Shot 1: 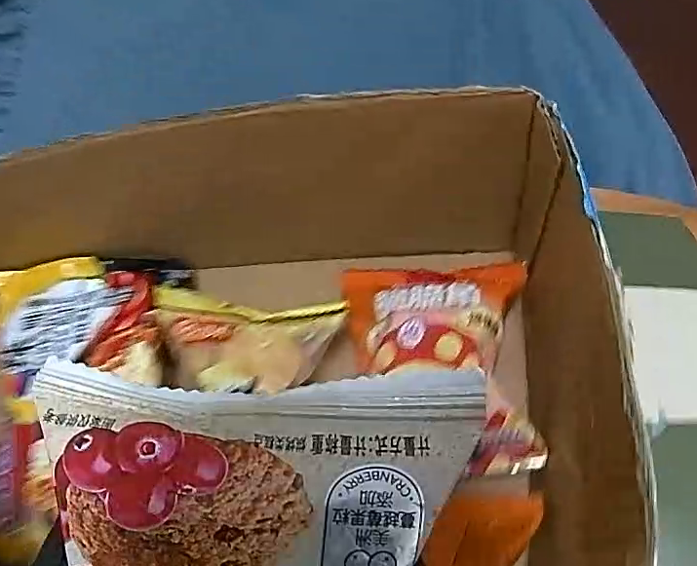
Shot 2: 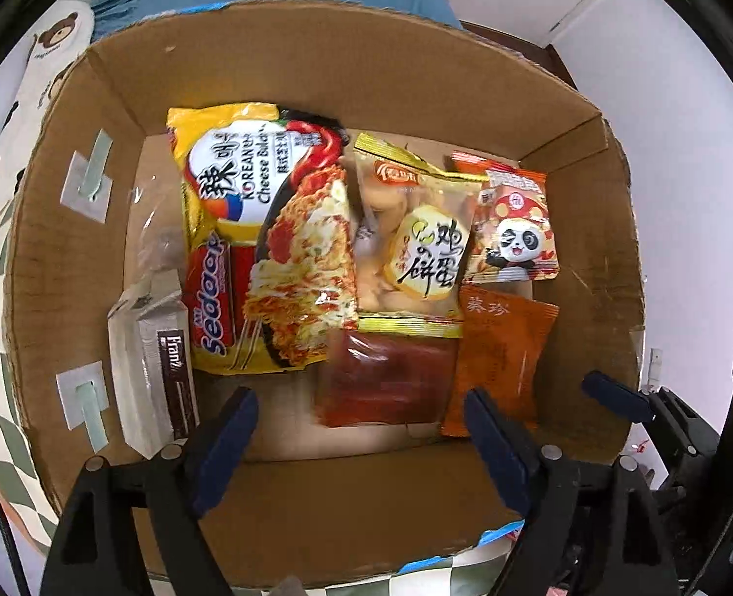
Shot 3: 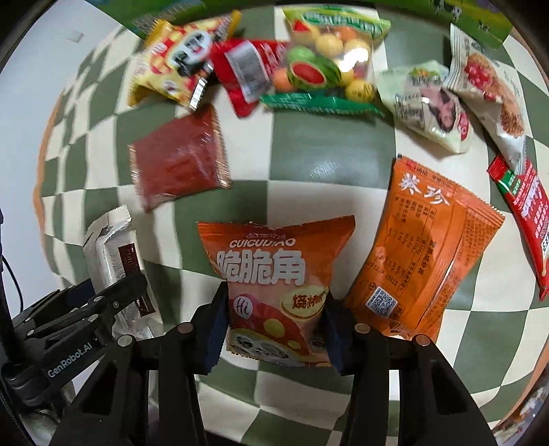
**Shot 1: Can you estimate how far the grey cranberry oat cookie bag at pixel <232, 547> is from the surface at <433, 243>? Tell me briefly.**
It comes to 231 mm.

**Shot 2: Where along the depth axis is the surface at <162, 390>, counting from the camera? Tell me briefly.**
Estimated at 124 mm.

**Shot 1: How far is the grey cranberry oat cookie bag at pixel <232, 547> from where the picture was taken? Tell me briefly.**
The depth is 90 mm.

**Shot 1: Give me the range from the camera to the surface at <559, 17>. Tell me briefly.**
Roughly 809 mm.

